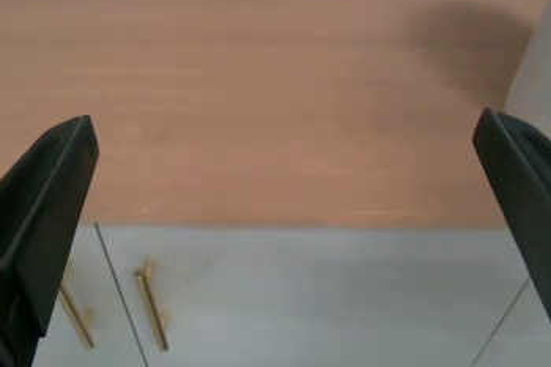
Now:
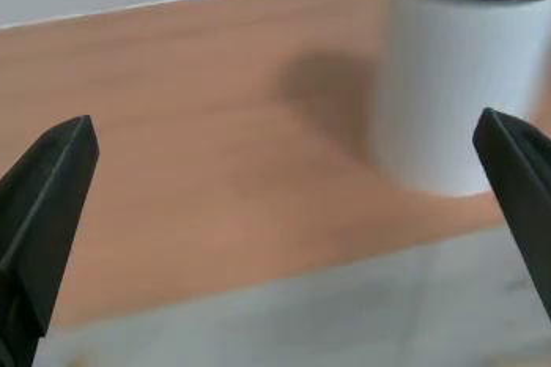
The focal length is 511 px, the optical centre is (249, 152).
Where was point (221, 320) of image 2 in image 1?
[301, 258]
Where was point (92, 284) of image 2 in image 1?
[176, 186]
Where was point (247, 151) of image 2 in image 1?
[366, 90]
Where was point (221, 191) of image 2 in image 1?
[329, 124]
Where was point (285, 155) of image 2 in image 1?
[407, 101]
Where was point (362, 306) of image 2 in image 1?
[458, 285]
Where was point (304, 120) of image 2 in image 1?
[436, 70]
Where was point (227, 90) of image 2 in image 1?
[354, 25]
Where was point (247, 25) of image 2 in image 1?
out of view
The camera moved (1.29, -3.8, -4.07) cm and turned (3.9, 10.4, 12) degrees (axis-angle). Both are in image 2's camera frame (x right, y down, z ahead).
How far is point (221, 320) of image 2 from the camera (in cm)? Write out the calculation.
Same point in image 1: (301, 258)
Lens distortion: small
Without the rotation = (301, 258) rotated by (-3.9, -10.4, -12) degrees = (234, 290)
Disparity in y = 290 − 320 = -30 px
Pixels from centre = 290 − 152 = 138 px
Depth = (focal length × move down − pixels from centre × move ahead) ÷ disparity = (511 × (-3.8) − 138 × (-4.07)) ÷ (-30) = (-1941.8 − (-561.66)) ÷ (-30) = -1380.14 ÷ (-30) = 46.0 cm
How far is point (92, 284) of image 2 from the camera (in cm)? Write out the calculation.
Same point in image 1: (176, 186)
Lens distortion: small
Without the rotation = (176, 186) rotated by (-3.9, -10.4, -12) degrees = (90, 248)
Disparity in y = 248 − 284 = -36 px
Pixels from centre = 248 − 152 = 96 px
Depth = (focal length × move down − pixels from centre × move ahead) ÷ disparity = (511 × (-3.8) − 96 × (-4.07)) ÷ (-36) = (-1941.8 − (-390.72)) ÷ (-36) = -1551.08 ÷ (-36) = 43.1 cm
